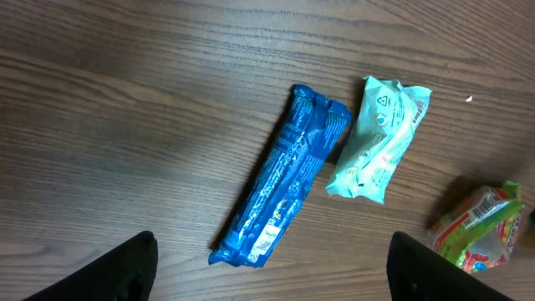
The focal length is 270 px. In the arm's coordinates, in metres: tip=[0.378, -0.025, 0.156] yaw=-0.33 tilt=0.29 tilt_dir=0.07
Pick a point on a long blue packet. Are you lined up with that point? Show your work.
Long blue packet: at (318, 120)
Where the gripper would land: (219, 128)
Offset right in the picture ≈ 0.085 m
Offset up in the picture ≈ 0.008 m
Picture right, in the arm's axes = (cos(yaw), sin(yaw)) = (cos(-0.33), sin(-0.33)) = (0.946, -0.324)
Picture up, in the arm's axes = (-sin(yaw), cos(yaw)) = (0.324, 0.946)
Move = offset right × picture right + offset up × picture up = 0.085 × (0.946, -0.324) + 0.008 × (0.324, 0.946) = (0.083, -0.020) m
Goal = tip + move = (0.378, -0.025) + (0.083, -0.020) = (0.461, -0.045) m
Distance to move = √(0.083² + (-0.020)²) = 0.085 m
Lined up (within 0.02 m)? 0.085 ≥ 0.02, so no
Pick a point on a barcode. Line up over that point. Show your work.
Barcode: at (420, 104)
Where the gripper would land: (219, 128)
Offset right in the picture ≈ 0.191 m
Offset up in the picture ≈ 0.019 m
Picture right, in the arm's axes = (cos(yaw), sin(yaw)) = (cos(-0.33), sin(-0.33)) = (0.946, -0.324)
Picture up, in the arm's axes = (-sin(yaw), cos(yaw)) = (0.324, 0.946)
Move = offset right × picture right + offset up × picture up = 0.191 × (0.946, -0.324) + 0.019 × (0.324, 0.946) = (0.187, -0.044) m
Goal = tip + move = (0.378, -0.025) + (0.187, -0.044) = (0.565, -0.069) m
Distance to move = √(0.187² + (-0.044)²) = 0.192 m
Already lined up (within 0.02 m)? 0.192 ≥ 0.02, so no
